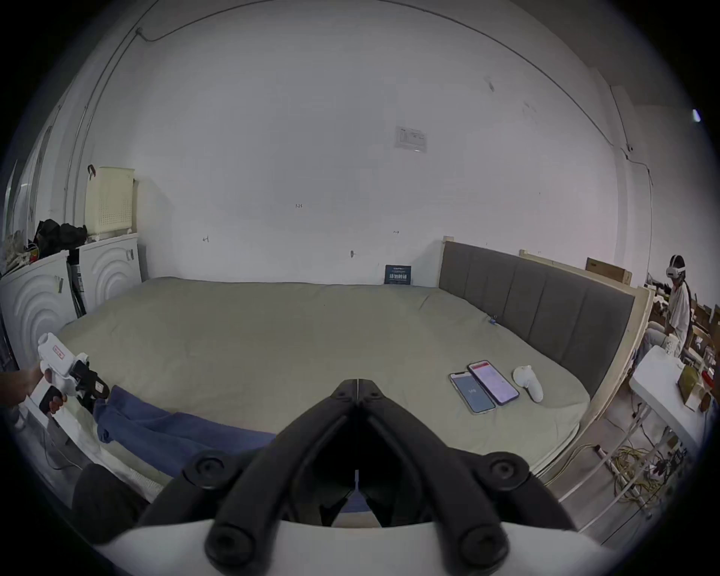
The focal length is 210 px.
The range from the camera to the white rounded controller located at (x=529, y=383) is 41.4 cm.
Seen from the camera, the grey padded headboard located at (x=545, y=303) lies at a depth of 52.9 cm.
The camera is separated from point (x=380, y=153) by 114.8 cm.
